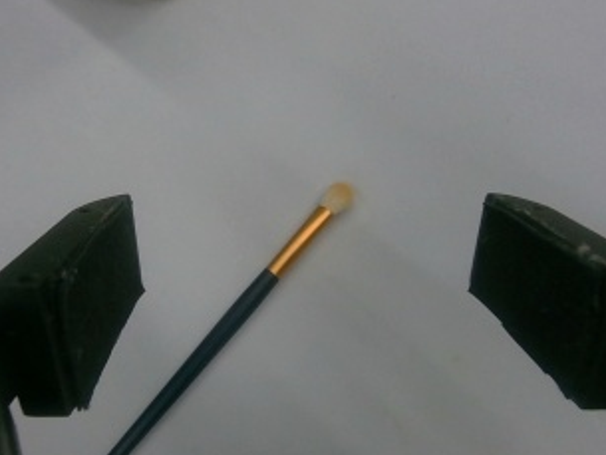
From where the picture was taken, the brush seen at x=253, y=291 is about 17 cm away.
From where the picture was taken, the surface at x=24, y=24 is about 22 cm away.
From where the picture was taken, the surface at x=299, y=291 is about 17 cm away.
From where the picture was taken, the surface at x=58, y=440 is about 16 cm away.
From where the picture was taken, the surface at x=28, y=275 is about 6 cm away.
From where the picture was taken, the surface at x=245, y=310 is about 17 cm away.
